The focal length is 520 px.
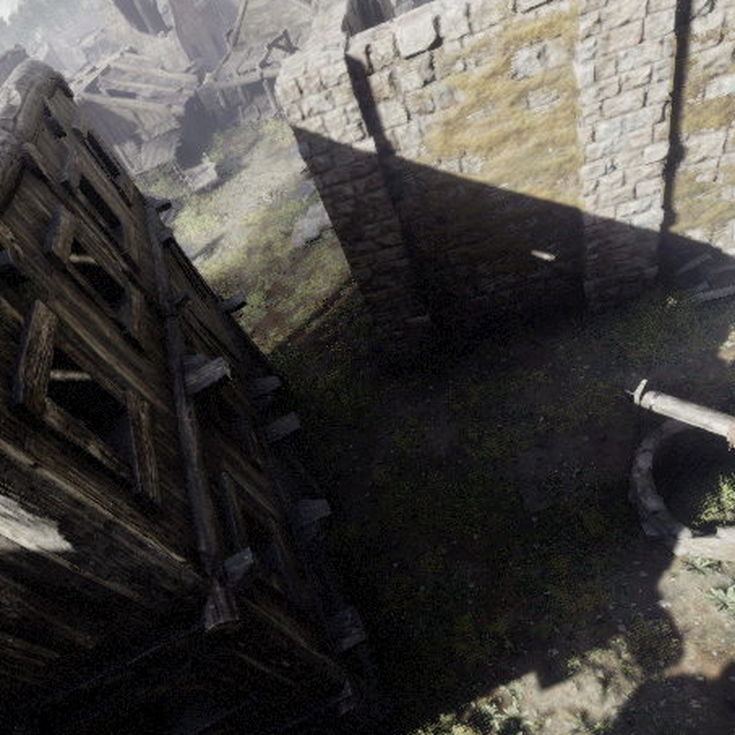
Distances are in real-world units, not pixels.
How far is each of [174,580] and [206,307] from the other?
7904 mm

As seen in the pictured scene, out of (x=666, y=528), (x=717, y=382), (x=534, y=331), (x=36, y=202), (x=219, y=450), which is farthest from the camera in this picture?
(x=534, y=331)

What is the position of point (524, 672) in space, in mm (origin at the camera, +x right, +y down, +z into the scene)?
(2226, 4394, 7425)

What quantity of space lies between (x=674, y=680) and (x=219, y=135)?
3741 centimetres

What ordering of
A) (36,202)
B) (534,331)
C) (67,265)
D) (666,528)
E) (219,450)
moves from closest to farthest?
(67,265) → (36,202) → (219,450) → (666,528) → (534,331)

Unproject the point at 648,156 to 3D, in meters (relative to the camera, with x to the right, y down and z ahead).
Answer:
(4.77, -3.59, 9.85)

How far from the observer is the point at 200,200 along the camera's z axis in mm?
28760

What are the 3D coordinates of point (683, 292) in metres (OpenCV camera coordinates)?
(6.25, -1.43, 11.28)

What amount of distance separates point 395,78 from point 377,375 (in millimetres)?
7313

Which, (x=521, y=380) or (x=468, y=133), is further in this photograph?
(x=521, y=380)

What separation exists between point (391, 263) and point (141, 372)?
24.0 feet

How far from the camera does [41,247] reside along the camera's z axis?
4.84 meters

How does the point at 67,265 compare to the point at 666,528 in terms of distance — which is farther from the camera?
the point at 666,528

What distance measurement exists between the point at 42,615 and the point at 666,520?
7842 mm

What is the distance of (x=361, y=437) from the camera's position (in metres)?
12.8

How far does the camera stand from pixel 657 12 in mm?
8410

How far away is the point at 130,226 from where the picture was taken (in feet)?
26.5

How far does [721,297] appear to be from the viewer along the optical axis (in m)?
10.8

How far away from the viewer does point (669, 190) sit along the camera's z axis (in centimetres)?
1064

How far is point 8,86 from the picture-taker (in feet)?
21.8

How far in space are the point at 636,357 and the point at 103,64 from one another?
1652 inches

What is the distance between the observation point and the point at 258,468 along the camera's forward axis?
24.6ft

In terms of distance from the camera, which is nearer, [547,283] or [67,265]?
[67,265]
